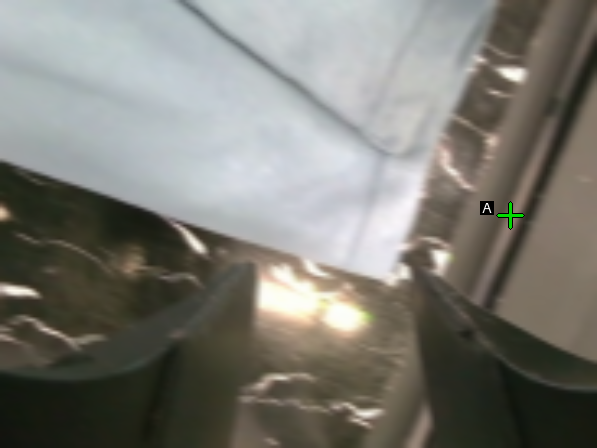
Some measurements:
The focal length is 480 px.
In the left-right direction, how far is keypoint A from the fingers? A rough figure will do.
About 96 millimeters right, I think.
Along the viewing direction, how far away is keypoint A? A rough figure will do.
Approximately 260 millimeters.
